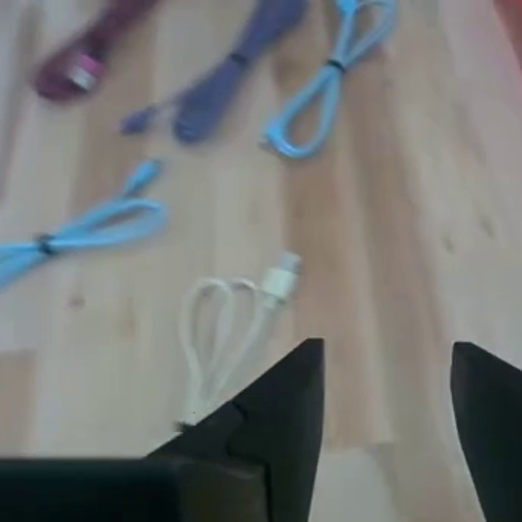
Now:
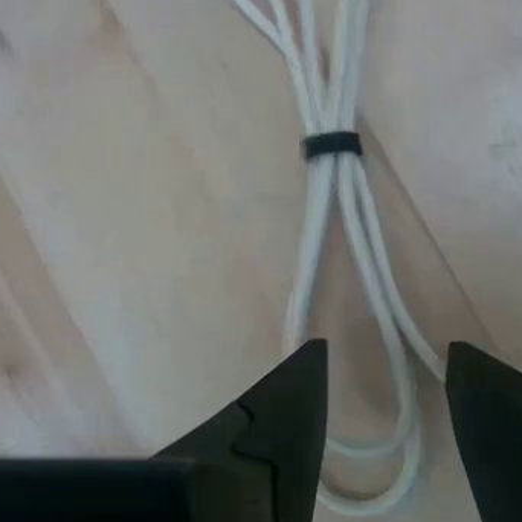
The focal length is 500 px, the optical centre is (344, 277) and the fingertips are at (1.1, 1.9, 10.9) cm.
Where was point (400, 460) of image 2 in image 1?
out of view
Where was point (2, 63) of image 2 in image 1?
[70, 314]
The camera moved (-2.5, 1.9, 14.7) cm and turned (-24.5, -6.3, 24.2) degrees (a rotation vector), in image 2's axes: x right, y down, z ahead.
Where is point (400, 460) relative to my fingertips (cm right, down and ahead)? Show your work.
Match in image 1: out of view, so can't triangulate
Depth by eye: about 11.9 cm
Right of the camera = (x - centre x) * depth / focal length = (400 - 344) * 11.9 / 500 = 1.3 cm
Down from the camera = (y - centre y) * depth / focal length = (460 - 277) * 11.9 / 500 = 4.4 cm
From the fingertips = (right, down, depth) - fingertips = (1.3, 4.4, 11.9) - (1.1, 1.9, 10.9) = (0.2, 2.5, 1.0) cm
Between the fingers? no
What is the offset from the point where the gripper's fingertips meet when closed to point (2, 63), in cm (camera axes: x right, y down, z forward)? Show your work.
Match in image 1: (70, 314)
Lens distortion: small
Without the rotation = (70, 314) rotated by (24.5, 6.3, -24.2) degrees = (127, 201)
Parallax in y = 201 - 63 = 138 px
Pixels from centre = 201 - 277 = -76 px
Depth = (focal length * move down - pixels from centre * move ahead) / parallax = (500 * 1.9 - (-76) * 14.7) / 138 = (950 - (-1117.2)) / 138 = 2067.2 / 138 = 15.0 cm
Right of the camera: about -10.4 cm
Down from the camera: about -6.5 cm
From the fingertips = (right, down, depth) - fingertips = (-10.4, -6.5, 15.0) - (1.1, 1.9, 10.9) = (-11.5, -8.4, 4.1) cm
Between the fingers? no
